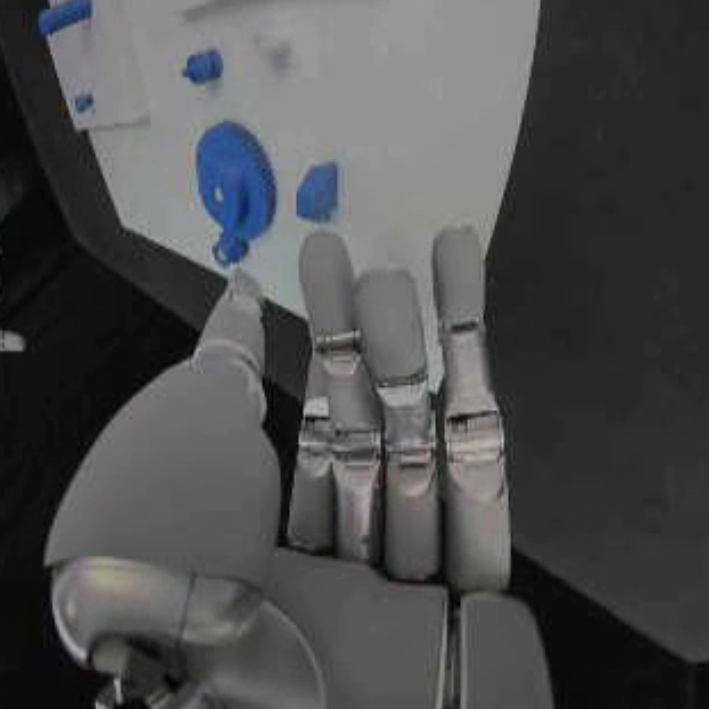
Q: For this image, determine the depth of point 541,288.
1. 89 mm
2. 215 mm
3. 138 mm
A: 3
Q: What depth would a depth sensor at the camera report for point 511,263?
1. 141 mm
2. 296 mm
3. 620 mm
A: 1
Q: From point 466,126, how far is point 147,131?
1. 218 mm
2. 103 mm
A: 1
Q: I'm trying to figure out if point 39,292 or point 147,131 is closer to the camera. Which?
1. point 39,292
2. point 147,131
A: 2
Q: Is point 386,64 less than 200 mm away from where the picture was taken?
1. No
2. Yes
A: 2
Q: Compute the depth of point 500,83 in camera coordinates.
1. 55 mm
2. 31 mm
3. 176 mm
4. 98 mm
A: 4
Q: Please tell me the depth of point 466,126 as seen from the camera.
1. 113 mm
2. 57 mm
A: 1
